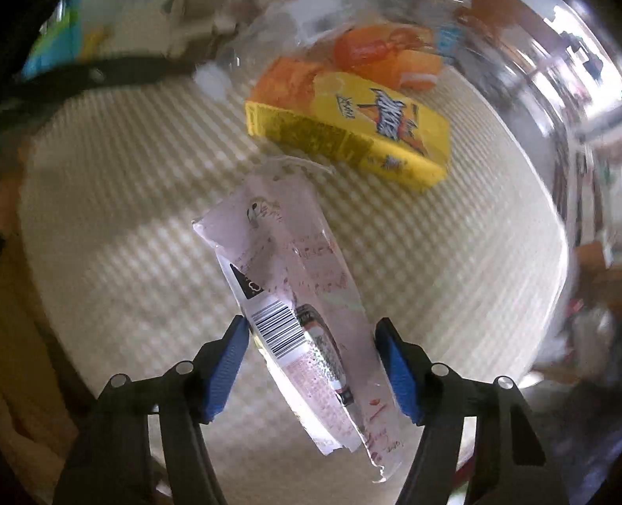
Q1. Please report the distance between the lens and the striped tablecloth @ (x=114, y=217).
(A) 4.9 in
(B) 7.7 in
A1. A

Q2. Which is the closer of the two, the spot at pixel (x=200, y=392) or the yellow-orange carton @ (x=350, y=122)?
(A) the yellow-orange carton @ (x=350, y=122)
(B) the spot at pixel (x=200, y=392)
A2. B

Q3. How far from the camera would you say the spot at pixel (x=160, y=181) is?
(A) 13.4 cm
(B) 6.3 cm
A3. A

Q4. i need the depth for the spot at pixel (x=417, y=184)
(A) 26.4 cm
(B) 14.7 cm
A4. B

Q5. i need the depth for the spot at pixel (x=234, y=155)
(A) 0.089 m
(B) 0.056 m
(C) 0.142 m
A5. C

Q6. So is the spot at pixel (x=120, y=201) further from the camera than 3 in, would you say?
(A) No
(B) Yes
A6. B

